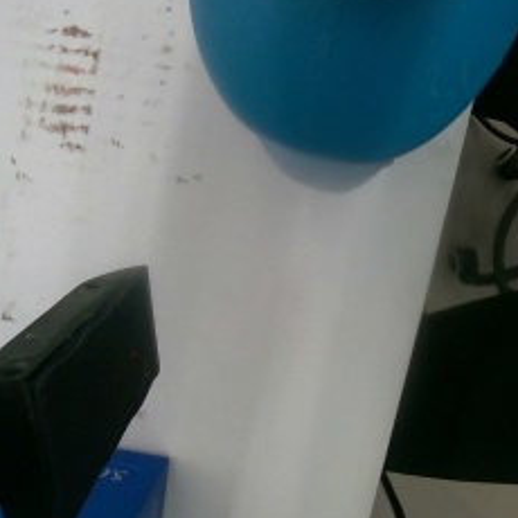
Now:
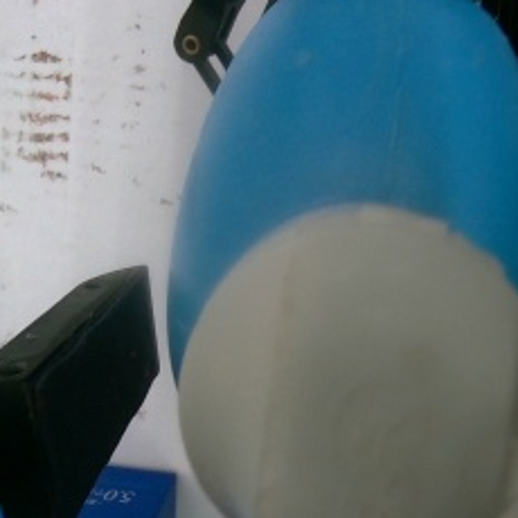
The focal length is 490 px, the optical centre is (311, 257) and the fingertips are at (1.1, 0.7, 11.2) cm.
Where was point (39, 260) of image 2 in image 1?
[50, 230]
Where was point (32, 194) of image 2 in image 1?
[49, 164]
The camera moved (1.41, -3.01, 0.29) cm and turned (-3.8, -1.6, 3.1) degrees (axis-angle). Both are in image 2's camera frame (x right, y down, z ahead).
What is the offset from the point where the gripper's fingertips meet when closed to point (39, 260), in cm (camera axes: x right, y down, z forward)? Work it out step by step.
Match in image 1: (50, 230)
Lens distortion: small
With the camera's turn undone = (50, 230) rotated by (3.8, 1.6, -3.1) degrees = (64, 212)
Disparity in y = 212 - 260 = -48 px
Pixels from centre = 212 - 257 = -45 px
Depth = (focal length × move down - pixels from centre × move ahead) / disparity = (490 × (-3.01) - (-45) × 0.29) / (-48) = (-1474.9 - (-13.05)) / (-48) = -1461.85 / (-48) = 30.5 cm
Right of the camera ≈ -17.2 cm
Down from the camera ≈ 0.2 cm
From the fingertips = (right, down, depth) - fingertips = (-17.2, 0.2, 30.5) - (1.1, 0.7, 11.2) = (-18.3, -0.5, 19.3) cm
Is that point where the fingertips would close? no
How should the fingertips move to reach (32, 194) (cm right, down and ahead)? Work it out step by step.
Match in image 1: (49, 164)
Lens distortion: small
With the camera's turn undone = (49, 164) rotated by (3.8, 1.6, -3.1) degrees = (57, 146)
Disparity in y = 146 - 194 = -48 px
Pixels from centre = 146 - 257 = -111 px
Depth = (focal length × move down - pixels from centre × move ahead) / disparity = (490 × (-3.01) - (-111) × 0.29) / (-48) = (-1474.9 - (-32.19)) / (-48) = -1442.71 / (-48) = 30.1 cm
Right of the camera ≈ -17.4 cm
Down from the camera ≈ -3.9 cm
From the fingertips = (right, down, depth) - fingertips = (-17.4, -3.9, 30.1) - (1.1, 0.7, 11.2) = (-18.5, -4.6, 18.9) cm
Is that point where the fingertips would close? no
